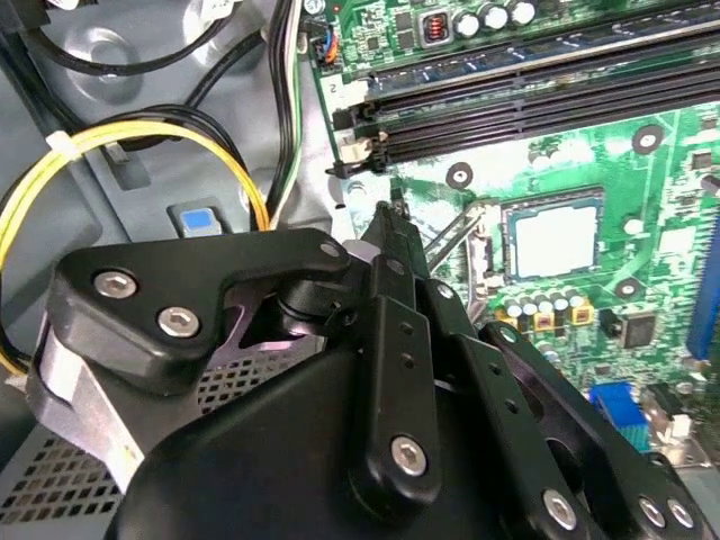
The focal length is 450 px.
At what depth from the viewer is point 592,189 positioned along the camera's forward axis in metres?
0.187

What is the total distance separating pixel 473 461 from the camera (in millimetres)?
79

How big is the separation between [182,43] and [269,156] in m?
0.053

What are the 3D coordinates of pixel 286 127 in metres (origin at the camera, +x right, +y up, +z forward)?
(-0.028, 0.053, 0.171)

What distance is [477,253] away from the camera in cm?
20.4

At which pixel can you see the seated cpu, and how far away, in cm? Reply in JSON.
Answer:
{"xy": [554, 239], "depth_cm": 19.5}

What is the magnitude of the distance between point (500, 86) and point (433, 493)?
5.79 inches

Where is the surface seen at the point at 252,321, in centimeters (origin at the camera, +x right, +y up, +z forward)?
(-2.6, -1.3, 11.0)

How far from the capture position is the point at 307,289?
11.1 cm

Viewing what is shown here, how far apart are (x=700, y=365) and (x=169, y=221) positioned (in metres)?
0.281

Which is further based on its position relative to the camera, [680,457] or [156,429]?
[680,457]

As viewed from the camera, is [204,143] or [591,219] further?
[591,219]

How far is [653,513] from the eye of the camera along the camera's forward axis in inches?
3.16

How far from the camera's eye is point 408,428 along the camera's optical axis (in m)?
0.069

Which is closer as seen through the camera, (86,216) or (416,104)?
(416,104)

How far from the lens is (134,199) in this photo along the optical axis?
20.5cm

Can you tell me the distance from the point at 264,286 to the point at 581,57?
0.457ft

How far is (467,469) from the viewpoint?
0.076m
